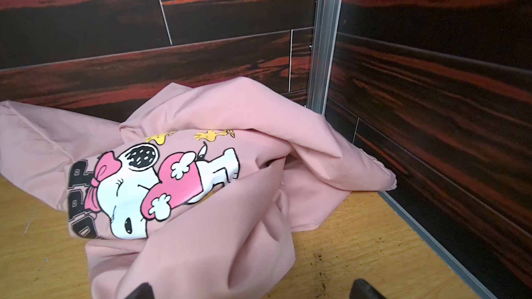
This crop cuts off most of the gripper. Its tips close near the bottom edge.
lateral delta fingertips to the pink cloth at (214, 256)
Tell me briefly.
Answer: Estimate: 2.2 centimetres left.
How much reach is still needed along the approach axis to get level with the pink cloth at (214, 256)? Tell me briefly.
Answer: Roughly 3.6 centimetres.
